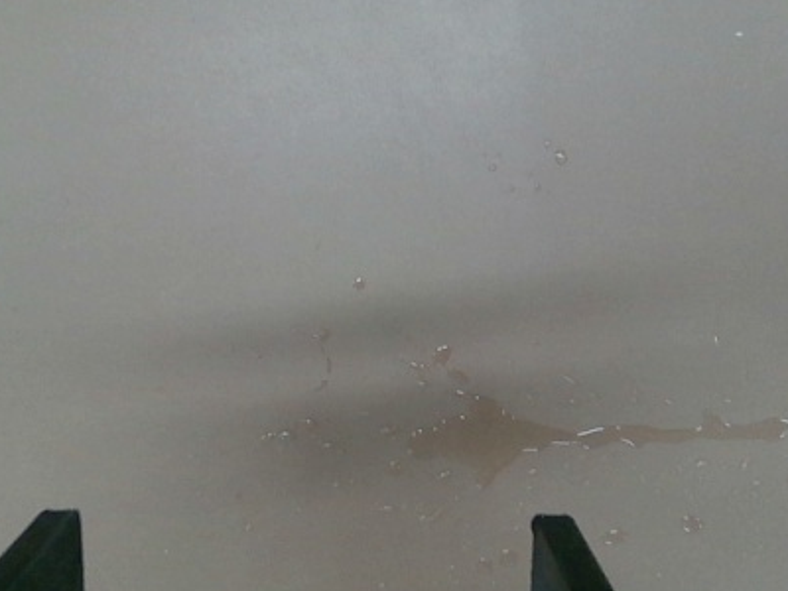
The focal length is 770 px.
Left or right of the gripper: the flaked stain located at (485, 440)?
A. right
B. left

A

Report the distance the flaked stain located at (485, 440) lies ahead of the fingertips along the gripper's heading.
A. 35.4 centimetres
B. 18.6 centimetres

A

